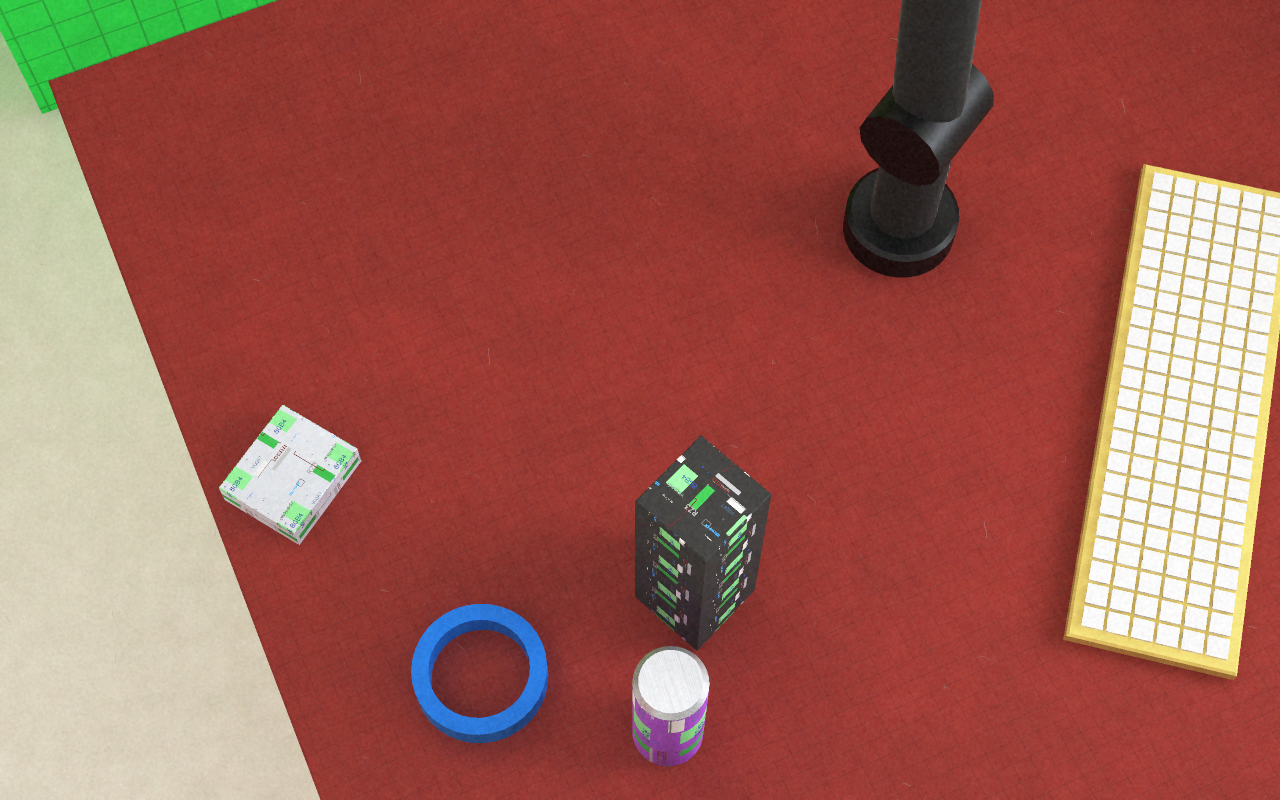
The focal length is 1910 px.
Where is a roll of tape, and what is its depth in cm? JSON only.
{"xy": [456, 628], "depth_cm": 144.5}
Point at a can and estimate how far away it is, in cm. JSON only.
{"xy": [669, 705], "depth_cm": 130.2}
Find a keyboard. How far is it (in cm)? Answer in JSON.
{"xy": [1182, 427], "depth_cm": 152.0}
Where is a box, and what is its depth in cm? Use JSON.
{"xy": [699, 541], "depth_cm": 128.3}
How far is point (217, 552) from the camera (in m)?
2.322
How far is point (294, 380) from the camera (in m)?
1.553
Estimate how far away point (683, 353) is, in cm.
156.5
